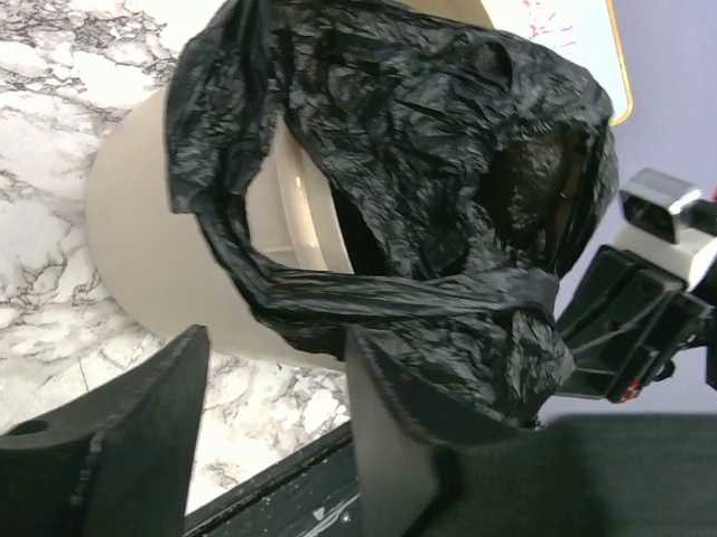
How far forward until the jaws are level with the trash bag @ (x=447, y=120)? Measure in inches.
About 3.6 in along the axis.

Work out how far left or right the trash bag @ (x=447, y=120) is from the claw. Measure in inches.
My estimate is 2.7 in to the right.

